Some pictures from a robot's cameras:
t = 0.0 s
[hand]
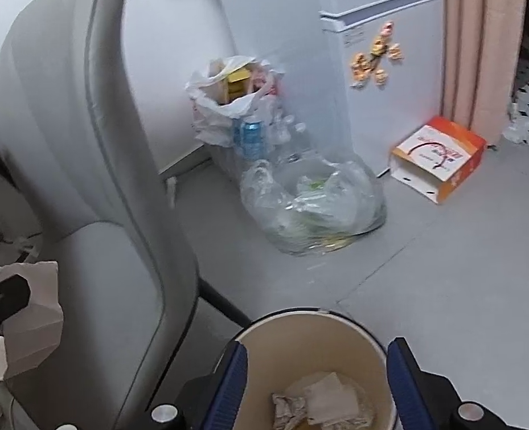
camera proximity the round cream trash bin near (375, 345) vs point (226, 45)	the round cream trash bin near (375, 345)
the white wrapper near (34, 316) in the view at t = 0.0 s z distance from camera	16.9 cm
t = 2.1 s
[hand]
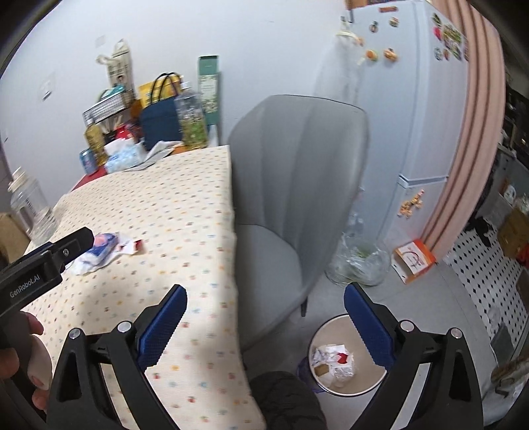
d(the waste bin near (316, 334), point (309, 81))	113.2 cm
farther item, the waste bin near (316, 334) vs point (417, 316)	point (417, 316)
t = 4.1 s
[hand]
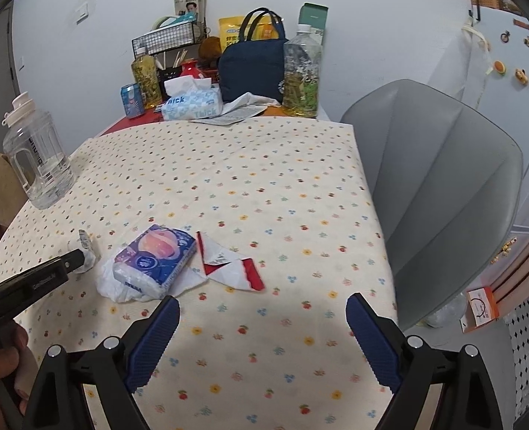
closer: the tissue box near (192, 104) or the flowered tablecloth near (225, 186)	the flowered tablecloth
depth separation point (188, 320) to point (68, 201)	12.7 cm
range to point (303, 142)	39.2 cm
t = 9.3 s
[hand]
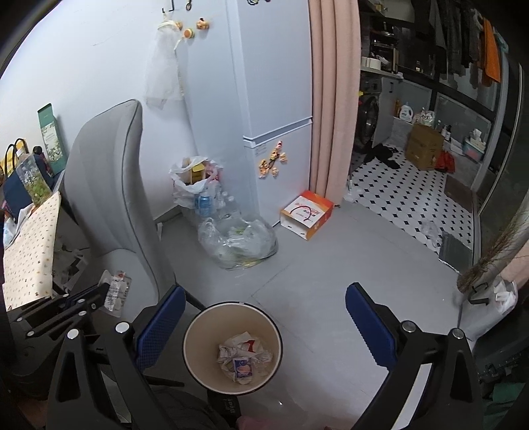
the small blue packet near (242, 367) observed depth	54.2 cm
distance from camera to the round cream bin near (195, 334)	46.1 cm
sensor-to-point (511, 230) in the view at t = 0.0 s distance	85.1 cm
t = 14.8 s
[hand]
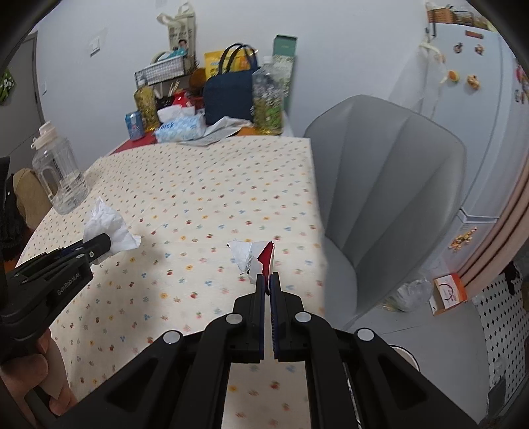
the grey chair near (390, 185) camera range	42.5 cm
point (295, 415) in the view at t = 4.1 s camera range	11.2 cm
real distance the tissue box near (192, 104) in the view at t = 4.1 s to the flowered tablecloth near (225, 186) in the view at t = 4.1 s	29.5 cm
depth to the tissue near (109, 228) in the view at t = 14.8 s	16.1 cm
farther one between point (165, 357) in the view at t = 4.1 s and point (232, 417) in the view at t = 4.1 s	point (165, 357) in the view at t = 4.1 s
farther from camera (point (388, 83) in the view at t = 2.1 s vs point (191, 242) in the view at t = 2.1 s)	point (388, 83) in the view at t = 2.1 s
